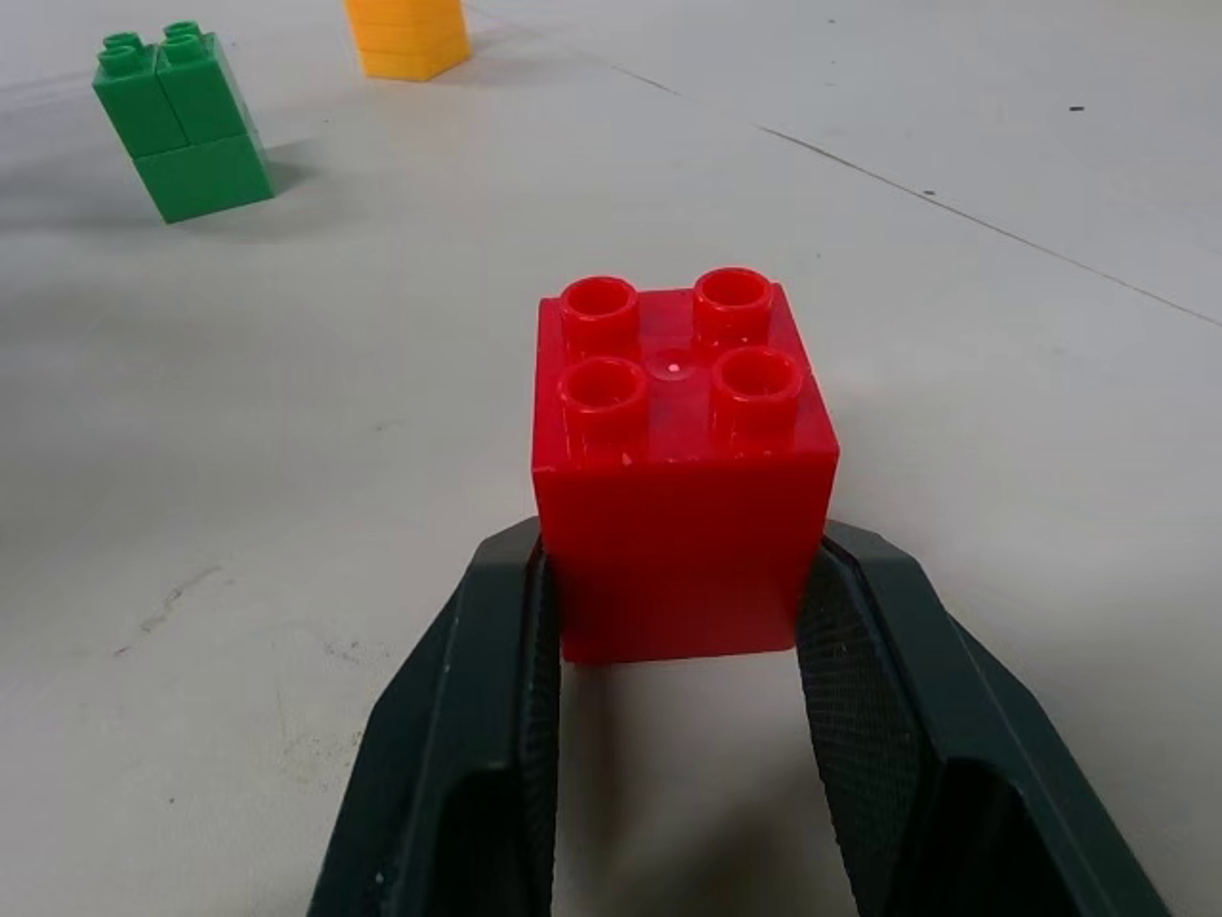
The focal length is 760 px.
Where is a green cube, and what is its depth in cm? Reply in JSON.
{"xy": [214, 176], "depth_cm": 20.7}
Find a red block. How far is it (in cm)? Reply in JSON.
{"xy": [684, 459], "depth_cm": 7.4}
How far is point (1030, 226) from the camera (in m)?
0.17
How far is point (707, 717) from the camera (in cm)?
9.4
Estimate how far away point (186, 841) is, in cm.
8.9
